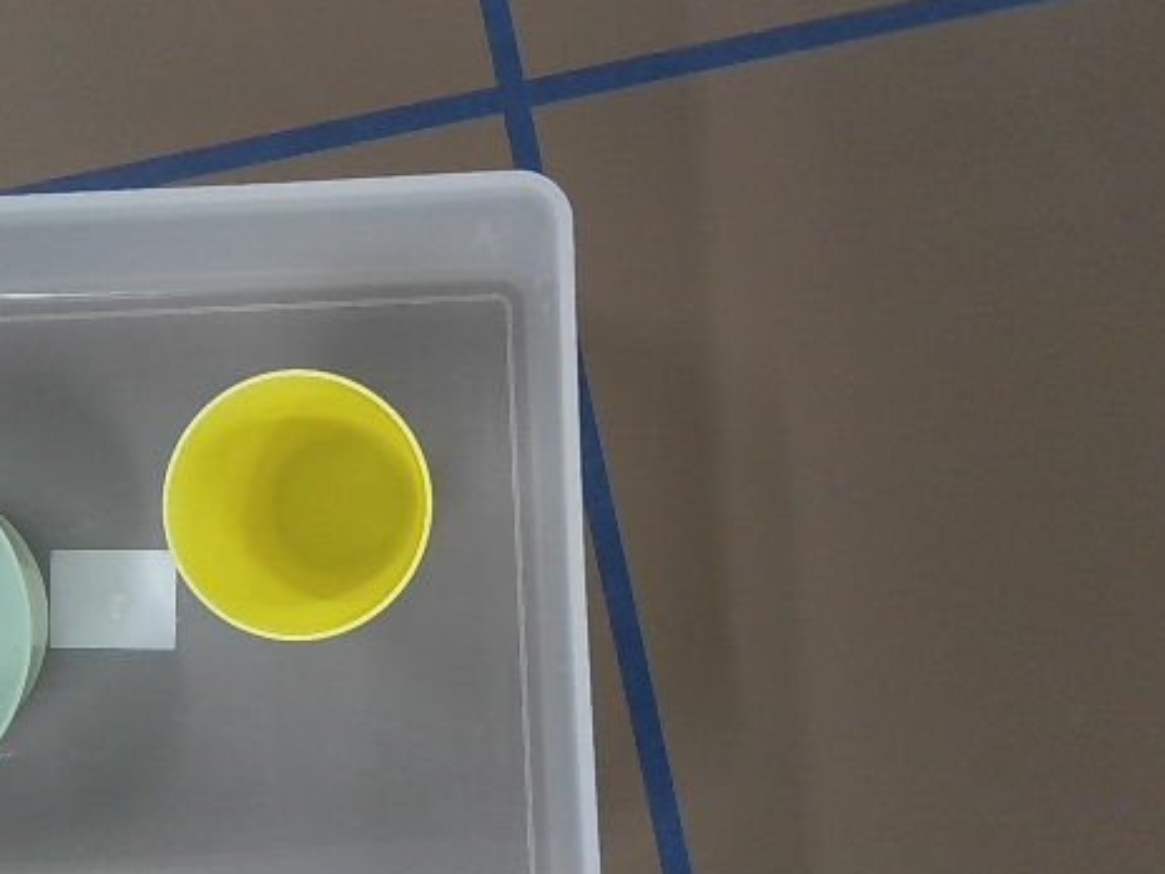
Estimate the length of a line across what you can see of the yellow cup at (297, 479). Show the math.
True size ≈ 7.8 cm
Edge pixels: (297, 370), (297, 639)
Apparent size = 639 - 370 = 269 px
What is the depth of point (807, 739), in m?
0.403
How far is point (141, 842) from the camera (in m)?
0.407
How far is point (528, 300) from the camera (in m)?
0.406
